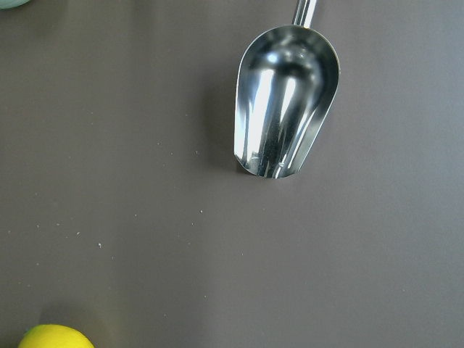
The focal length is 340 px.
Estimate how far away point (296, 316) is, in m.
0.333
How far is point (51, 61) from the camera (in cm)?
37.7
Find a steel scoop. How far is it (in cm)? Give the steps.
Position in the image: (288, 72)
Opposite edges: (238, 81), (334, 94)
Size in the image = √((334 - 238)² + (94 - 81)²) = 97 px
Real size ≈ 9.3 cm
Depth = focal length × real size / size in the image = 340 × 9.3 / 97 = 32.6 cm
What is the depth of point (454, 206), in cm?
33.6
